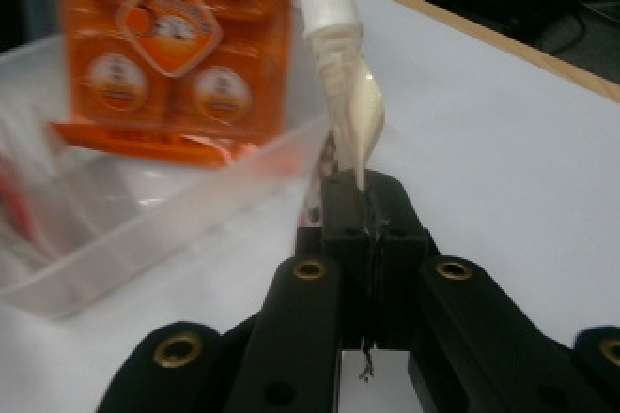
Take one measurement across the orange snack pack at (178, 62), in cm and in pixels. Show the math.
True size ≈ 14.3 cm
Opposite edges: (68, 60), (287, 65)
Apparent size = √((287 - 68)² + (65 - 60)²) = 219 px
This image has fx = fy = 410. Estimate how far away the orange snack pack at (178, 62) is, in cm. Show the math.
Depth = focal length × true size / apparent size = 410 × 14.3 / 219 = 26.8 cm
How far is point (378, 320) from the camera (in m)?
0.08
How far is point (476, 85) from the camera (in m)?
0.35
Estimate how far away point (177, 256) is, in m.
0.26
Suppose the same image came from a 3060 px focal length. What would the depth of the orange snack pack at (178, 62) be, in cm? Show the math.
Depth = focal length × true size / apparent size = 3060 × 14.3 / 219 = 199.8 cm
